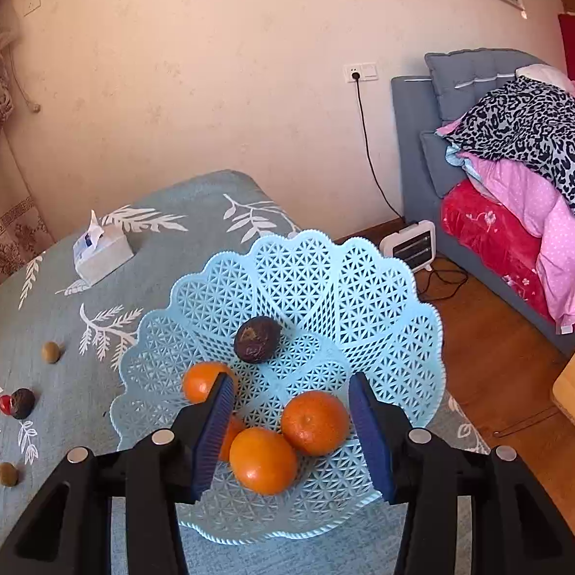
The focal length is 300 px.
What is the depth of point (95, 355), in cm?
28.2
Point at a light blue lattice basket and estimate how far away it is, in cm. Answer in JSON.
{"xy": [347, 305], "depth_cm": 21.8}
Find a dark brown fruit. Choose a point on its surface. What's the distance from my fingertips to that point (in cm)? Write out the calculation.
Where the fingertips would meet: at (290, 388), depth ≈ 12.9 cm
Dark brown fruit: at (258, 336), depth ≈ 21.2 cm
Ahead = object depth - fingertip depth = 21.2 - 12.9 = 8.3 cm
Right of the fingertips ≈ -2.3 cm
Down from the fingertips ≈ -1.5 cm
Straight-line distance = √(ahead² + right² + down²) = √(8.3² + (-2.3)² + (-1.5)²) = 8.7 cm
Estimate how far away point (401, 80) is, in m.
1.040
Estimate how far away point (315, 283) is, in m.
0.235
